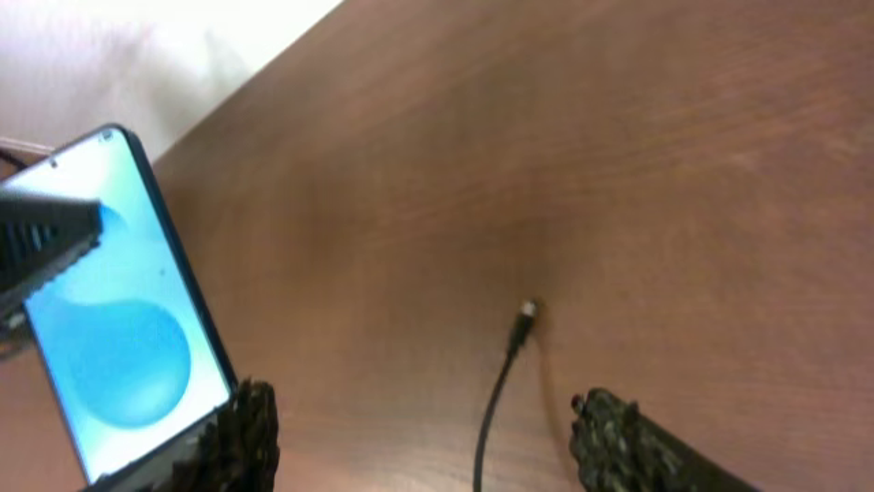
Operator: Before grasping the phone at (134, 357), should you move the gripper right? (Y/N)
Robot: N
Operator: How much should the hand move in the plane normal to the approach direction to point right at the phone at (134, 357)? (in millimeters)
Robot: The in-plane displacement from the gripper axis to the phone at (134, 357) amounts to 128 mm to the left and 51 mm down.
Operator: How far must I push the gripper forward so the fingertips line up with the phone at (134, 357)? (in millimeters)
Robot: Only counting the approach direction, the phone at (134, 357) is forward of the fingertip plane by 78 mm.
